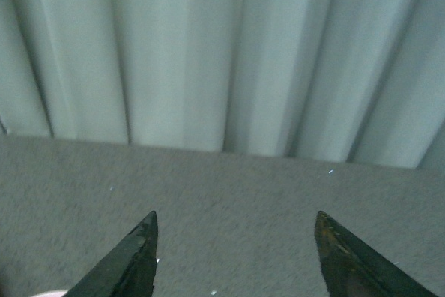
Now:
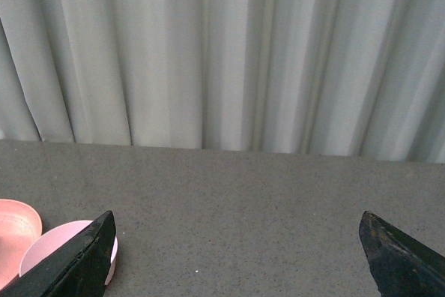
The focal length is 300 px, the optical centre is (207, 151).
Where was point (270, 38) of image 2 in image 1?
[335, 6]
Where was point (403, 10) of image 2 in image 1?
out of view
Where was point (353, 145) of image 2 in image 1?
[420, 156]
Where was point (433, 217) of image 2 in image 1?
out of view
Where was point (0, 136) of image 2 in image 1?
out of view
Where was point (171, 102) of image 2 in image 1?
[187, 90]
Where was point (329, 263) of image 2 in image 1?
out of view
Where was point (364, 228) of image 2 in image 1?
on the gripper
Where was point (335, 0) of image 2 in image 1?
out of view
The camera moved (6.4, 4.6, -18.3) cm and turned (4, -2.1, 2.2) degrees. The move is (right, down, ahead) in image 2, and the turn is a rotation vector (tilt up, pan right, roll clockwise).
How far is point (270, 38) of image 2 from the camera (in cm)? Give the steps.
In image 1: (335, 6)
Lens distortion: small
Corrected for the turn = (335, 6) rotated by (-4, 2.1, -2.2) degrees = (339, 24)
Disparity in x = 339 − 270 = 69 px
Pixels from centre = 339 − 207 = 132 px
Depth = (focal length × move right − pixels from centre × move ahead) / disparity = (300 × 6.4 − 132 × (-18.3)) / 69 = (1920 − (-2415.6)) / 69 = 4335.6 / 69 = 62.8 cm
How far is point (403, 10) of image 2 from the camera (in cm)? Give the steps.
In image 1: out of view, so can't triangulate
Depth by eye ≈ 57.3 cm
